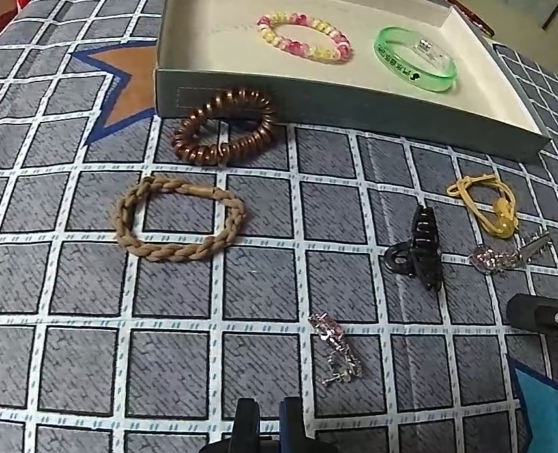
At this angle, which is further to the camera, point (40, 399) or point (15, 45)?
point (15, 45)

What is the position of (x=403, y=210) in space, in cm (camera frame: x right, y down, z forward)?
(7.2, -1.1, 22.6)

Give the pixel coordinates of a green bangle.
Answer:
(414, 58)

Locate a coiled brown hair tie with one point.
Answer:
(223, 124)

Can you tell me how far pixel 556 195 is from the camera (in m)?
0.286

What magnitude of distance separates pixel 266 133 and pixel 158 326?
0.390 ft

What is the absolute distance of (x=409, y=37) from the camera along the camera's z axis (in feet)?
1.067

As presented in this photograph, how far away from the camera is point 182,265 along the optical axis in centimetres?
17.9

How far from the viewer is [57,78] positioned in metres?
0.233

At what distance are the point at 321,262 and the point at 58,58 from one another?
0.236 meters

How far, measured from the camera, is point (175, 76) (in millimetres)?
200

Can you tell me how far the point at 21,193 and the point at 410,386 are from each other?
220mm

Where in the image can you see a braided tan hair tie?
(178, 215)

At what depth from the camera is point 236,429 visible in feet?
0.305

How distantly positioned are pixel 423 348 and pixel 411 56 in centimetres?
26.2

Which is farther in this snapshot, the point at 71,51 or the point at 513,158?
the point at 513,158

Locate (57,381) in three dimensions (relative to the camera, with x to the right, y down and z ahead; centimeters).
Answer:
(-9.2, 6.0, 13.9)

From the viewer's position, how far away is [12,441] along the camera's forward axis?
0.121 m

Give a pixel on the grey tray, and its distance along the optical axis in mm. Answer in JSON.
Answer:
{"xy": [330, 111], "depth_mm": 238}

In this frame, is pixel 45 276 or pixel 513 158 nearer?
pixel 45 276

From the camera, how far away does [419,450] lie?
0.154 metres
